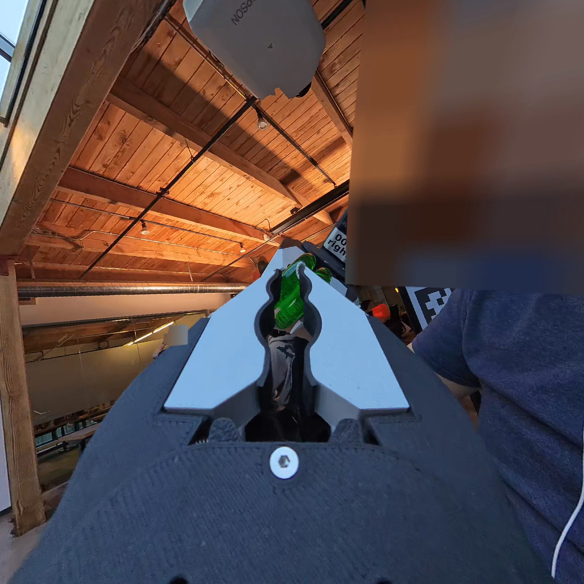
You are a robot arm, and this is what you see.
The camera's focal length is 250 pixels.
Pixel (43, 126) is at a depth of 1704 millimetres.
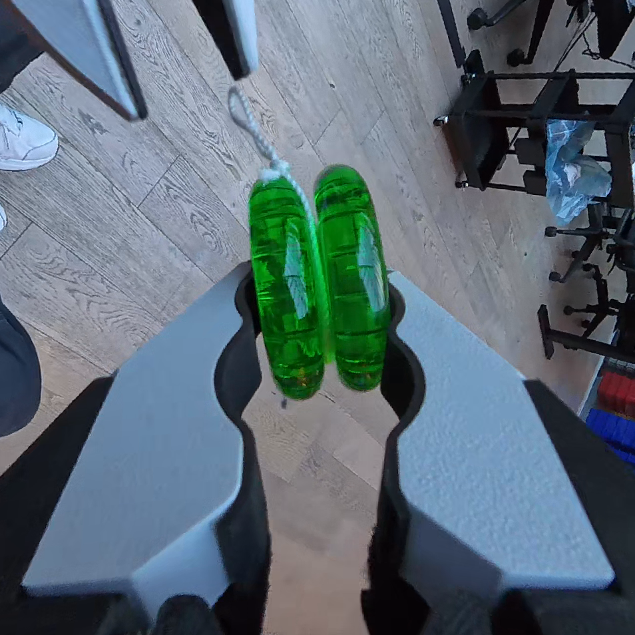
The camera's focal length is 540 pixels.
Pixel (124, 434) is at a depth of 84 millimetres.
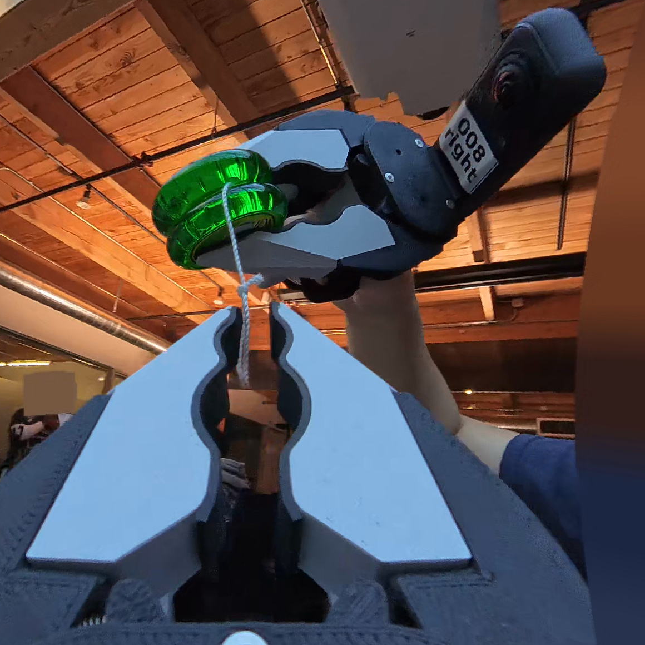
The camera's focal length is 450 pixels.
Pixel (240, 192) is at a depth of 173 millimetres.
